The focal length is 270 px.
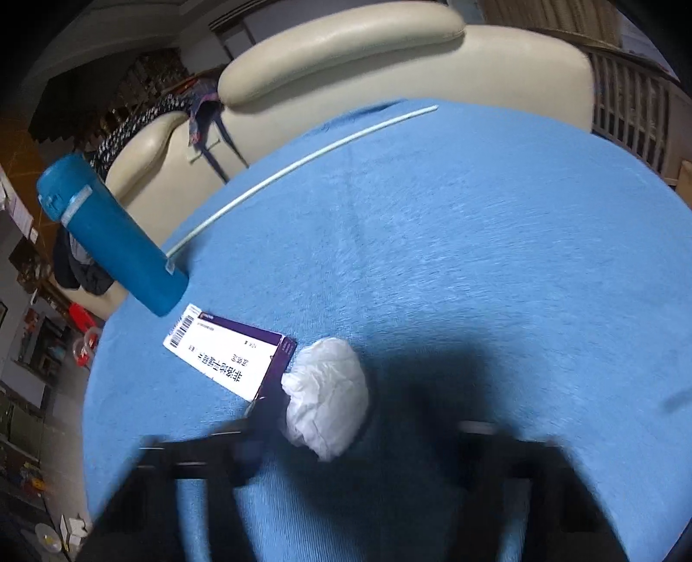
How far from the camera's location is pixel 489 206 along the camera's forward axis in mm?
184

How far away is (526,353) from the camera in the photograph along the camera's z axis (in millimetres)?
116

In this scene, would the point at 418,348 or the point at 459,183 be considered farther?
the point at 459,183

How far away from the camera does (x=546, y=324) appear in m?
0.119

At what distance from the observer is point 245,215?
31.9cm

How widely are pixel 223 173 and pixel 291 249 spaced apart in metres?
0.482

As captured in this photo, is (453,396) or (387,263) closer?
(453,396)

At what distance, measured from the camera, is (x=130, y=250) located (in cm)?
20.1

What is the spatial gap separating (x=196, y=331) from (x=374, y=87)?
1.700ft

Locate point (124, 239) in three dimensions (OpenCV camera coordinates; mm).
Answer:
(-229, -66, 192)

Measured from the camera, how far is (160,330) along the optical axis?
0.798 ft

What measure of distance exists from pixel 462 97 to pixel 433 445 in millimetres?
583

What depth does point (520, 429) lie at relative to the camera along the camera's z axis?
9.6 cm

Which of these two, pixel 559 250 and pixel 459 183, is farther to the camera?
pixel 459 183

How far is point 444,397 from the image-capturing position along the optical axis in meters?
0.120

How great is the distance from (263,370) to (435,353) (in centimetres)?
9.6

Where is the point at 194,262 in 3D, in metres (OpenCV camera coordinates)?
(-0.199, -0.054, 0.298)
